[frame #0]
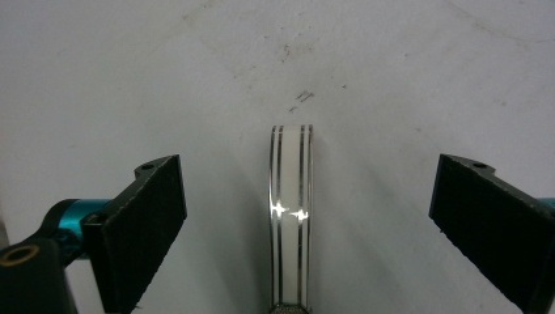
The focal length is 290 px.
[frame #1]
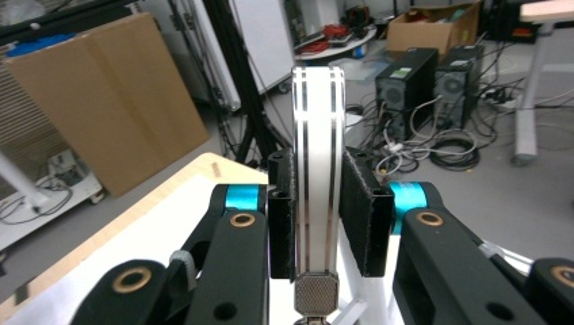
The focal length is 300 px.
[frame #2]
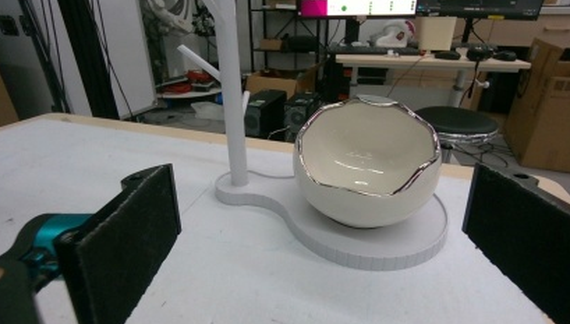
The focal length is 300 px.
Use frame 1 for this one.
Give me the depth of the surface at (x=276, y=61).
247.0 cm
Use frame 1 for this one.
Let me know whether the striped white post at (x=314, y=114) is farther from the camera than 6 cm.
Yes
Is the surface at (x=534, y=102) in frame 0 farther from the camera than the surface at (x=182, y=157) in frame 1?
No
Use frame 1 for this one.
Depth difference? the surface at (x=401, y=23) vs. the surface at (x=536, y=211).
116.5 cm
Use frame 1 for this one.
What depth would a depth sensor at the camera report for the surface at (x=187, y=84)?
238.5 cm
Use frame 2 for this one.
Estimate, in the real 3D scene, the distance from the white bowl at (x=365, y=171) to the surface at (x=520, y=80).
219.2 cm
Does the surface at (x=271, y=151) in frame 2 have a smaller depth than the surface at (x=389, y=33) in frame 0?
No
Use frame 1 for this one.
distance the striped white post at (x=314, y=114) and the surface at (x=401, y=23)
253.5 cm
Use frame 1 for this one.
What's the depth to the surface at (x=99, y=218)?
175.1 cm
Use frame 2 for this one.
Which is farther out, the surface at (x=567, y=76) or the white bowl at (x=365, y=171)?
The surface at (x=567, y=76)
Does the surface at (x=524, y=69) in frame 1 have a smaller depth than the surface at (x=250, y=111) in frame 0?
No
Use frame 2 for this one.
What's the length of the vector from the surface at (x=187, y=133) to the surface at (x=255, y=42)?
293.2 cm
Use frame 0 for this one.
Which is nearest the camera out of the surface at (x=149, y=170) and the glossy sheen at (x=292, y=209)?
The surface at (x=149, y=170)
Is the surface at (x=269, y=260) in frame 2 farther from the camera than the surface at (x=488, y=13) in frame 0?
Yes
